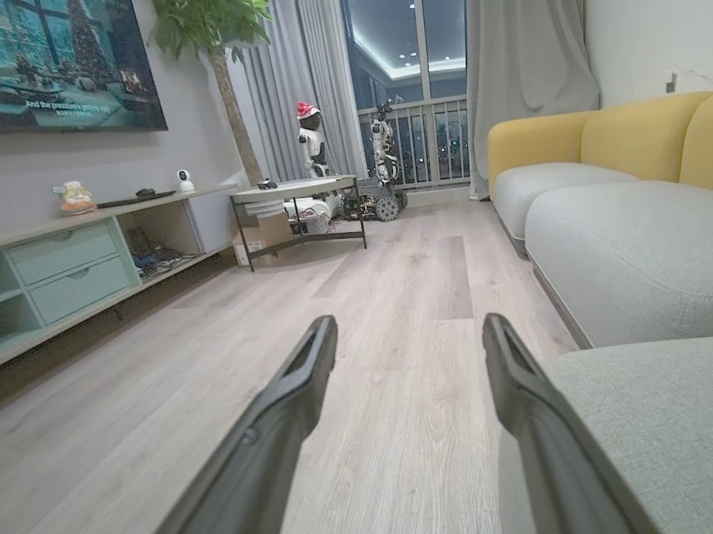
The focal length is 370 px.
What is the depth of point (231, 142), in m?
2.871
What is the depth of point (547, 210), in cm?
133.9
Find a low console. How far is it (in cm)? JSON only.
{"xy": [65, 260], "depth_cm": 136.6}
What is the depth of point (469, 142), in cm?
349.4
